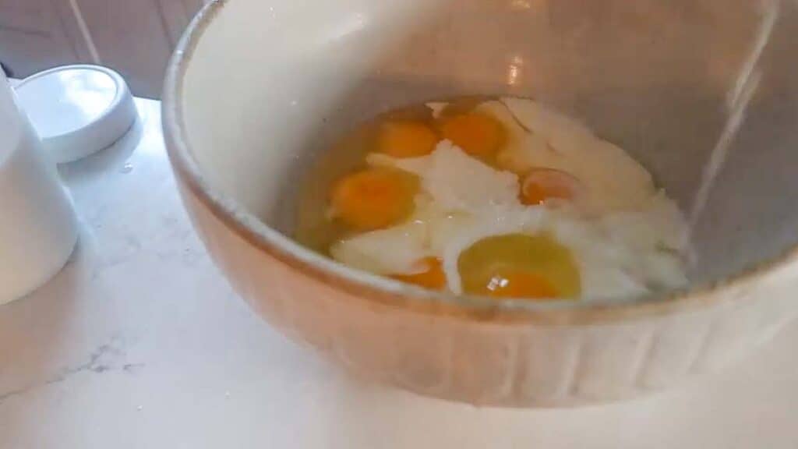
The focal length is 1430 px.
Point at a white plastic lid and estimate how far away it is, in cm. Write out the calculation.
Position in the image: (77, 108)
Edge pixels: (20, 104), (136, 114)
Span in the image = sqrt((136 - 20)^2 + (114 - 104)^2) = 116 px
True span ≈ 6.7 cm
Distance = focal length * true span / span in the image = 1430 * 6.7 / 116 = 82.6 cm
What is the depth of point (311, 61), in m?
0.731
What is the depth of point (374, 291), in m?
0.545
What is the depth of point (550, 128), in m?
0.770
